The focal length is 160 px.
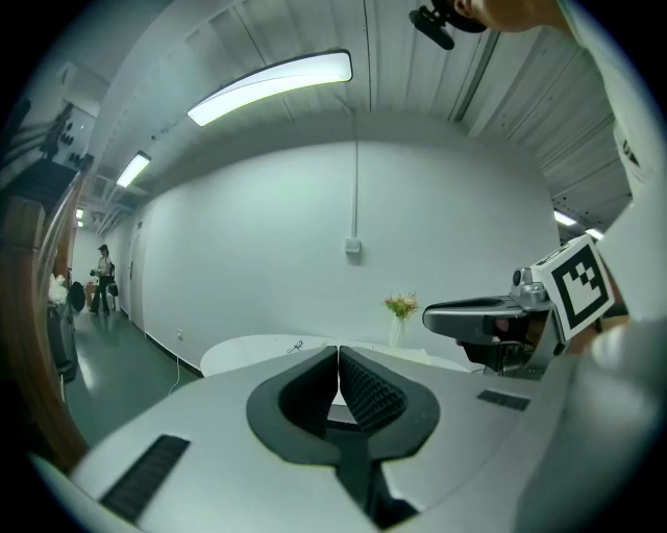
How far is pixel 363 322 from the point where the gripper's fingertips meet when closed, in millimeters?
869

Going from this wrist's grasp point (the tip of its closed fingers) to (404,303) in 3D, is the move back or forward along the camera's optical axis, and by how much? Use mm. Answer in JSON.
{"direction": "forward", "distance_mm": 583}

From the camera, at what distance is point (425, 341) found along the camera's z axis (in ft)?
2.76

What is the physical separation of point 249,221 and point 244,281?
466 millimetres

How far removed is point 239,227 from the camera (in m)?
1.12

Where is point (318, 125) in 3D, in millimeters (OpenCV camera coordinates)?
(-150, -1219, 1069)

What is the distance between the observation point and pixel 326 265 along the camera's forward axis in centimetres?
97.8

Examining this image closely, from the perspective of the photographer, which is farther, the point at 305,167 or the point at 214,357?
the point at 305,167

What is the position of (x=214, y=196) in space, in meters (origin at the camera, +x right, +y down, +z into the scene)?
(-1.156, -0.682, 1.202)

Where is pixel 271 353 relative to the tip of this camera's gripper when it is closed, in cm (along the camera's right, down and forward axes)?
(-31.4, 35.5, 55.4)

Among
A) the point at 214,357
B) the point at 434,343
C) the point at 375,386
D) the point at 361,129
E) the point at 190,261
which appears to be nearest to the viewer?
the point at 375,386

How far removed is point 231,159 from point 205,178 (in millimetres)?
377

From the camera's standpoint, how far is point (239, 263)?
1.09 meters

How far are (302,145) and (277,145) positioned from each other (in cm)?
24.9

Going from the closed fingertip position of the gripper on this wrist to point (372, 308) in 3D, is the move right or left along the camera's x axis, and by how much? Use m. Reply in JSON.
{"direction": "right", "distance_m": 0.211}

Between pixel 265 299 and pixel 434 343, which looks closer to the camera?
pixel 434 343

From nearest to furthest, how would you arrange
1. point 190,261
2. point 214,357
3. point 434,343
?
point 214,357 → point 434,343 → point 190,261

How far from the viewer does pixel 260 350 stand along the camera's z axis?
0.68 metres

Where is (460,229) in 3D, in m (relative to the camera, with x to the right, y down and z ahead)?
(0.799, -0.247, 0.847)

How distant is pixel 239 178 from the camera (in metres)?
1.16

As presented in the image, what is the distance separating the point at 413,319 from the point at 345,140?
53.72 inches

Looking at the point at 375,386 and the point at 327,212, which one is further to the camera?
the point at 327,212

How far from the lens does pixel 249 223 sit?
43.35 inches

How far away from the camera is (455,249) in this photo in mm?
847

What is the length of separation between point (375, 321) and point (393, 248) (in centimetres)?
45.4

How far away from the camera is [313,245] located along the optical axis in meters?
1.00

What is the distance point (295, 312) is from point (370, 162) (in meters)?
1.15
